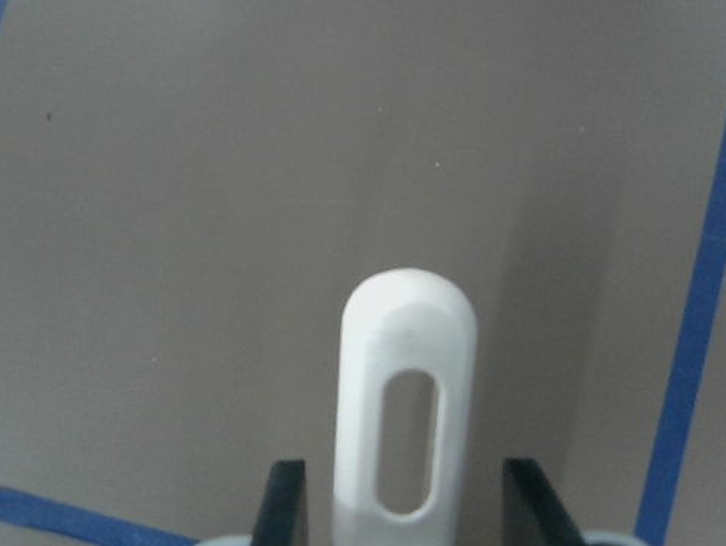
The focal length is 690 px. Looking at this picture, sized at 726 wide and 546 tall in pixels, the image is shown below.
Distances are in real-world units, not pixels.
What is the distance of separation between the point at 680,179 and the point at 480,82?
70 millimetres

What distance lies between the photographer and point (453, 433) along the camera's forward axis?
196 millimetres

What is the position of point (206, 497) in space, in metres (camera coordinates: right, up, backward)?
(-0.046, -0.066, -0.205)

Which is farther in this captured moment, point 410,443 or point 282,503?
point 410,443

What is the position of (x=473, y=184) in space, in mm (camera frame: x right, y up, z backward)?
(34, 27, -214)

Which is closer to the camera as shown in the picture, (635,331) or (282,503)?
(282,503)

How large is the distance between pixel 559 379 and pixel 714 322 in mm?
52

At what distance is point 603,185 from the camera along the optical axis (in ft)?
0.708

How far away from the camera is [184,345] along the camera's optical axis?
20.6 centimetres

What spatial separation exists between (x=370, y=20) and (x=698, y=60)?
0.345ft

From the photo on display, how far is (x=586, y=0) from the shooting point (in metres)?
0.218

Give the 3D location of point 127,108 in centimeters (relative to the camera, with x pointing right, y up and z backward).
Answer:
(-7.2, 5.0, -20.9)

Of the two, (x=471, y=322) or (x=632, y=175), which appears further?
(x=632, y=175)

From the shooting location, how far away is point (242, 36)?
21.2 cm

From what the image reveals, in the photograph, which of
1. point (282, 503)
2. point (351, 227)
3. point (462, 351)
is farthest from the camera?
point (351, 227)

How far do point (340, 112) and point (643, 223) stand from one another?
100 mm

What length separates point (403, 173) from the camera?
212mm

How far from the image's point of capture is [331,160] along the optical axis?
211mm

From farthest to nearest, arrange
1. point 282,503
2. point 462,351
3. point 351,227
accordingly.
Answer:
point 351,227 → point 462,351 → point 282,503

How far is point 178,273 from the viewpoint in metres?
0.207

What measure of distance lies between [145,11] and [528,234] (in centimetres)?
13.7

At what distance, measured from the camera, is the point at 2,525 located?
0.659 ft

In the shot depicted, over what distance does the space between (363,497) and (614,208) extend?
0.382 feet
